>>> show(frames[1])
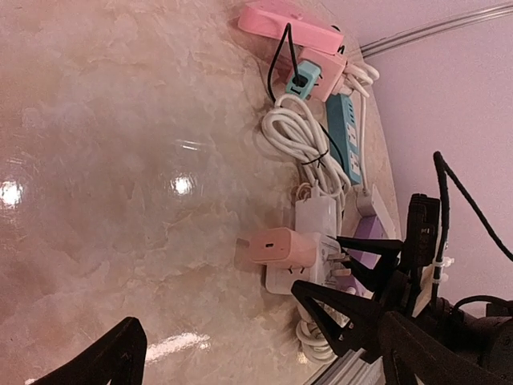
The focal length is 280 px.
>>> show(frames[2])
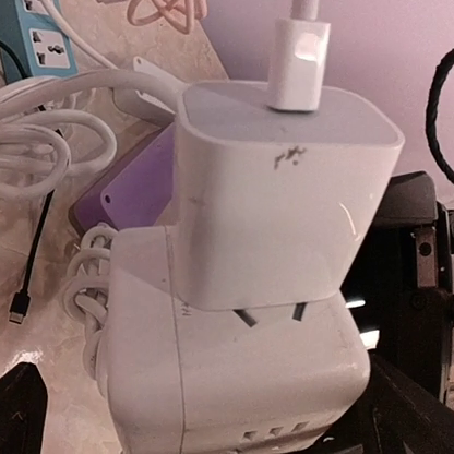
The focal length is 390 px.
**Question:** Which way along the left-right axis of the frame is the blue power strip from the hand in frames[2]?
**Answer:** Left.

